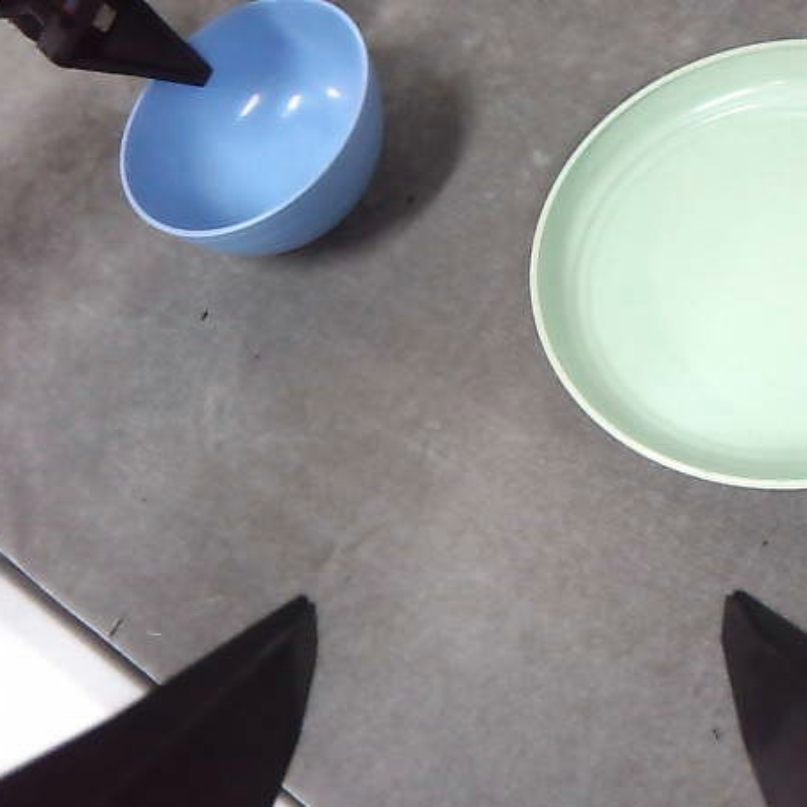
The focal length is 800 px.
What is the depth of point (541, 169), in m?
0.395
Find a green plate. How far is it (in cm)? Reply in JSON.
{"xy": [800, 251], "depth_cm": 34.0}
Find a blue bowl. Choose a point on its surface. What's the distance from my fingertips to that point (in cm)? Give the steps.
Where the fingertips would meet: pixel (525, 620), depth ~ 12.3 cm
Blue bowl: pixel (247, 161), depth ~ 42.4 cm
Forward = object depth - fingertip depth = 42.4 - 12.3 = 30.1 cm
Right of the fingertips ~ -14.3 cm
Down from the fingertips ~ -16.9 cm
Distance = sqrt(forward**2 + right**2 + down**2) = sqrt(30.1**2 + (-14.3)**2 + (-16.9)**2) = 37.4 cm
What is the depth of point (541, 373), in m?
0.358
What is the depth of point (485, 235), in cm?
39.0
